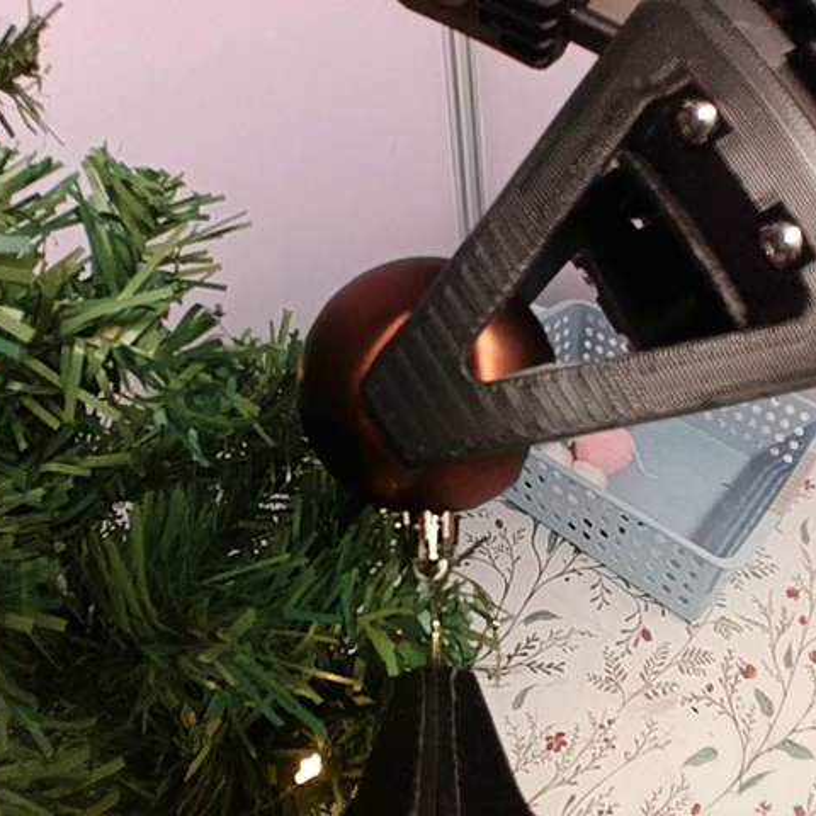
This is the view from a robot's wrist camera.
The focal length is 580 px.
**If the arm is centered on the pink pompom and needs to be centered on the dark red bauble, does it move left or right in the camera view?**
left

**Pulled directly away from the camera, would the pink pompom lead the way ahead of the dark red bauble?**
yes

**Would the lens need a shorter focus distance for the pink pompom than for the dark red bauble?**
no

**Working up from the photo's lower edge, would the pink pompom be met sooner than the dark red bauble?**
yes

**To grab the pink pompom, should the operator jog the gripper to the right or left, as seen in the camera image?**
right

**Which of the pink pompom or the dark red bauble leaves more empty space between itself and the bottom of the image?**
the dark red bauble

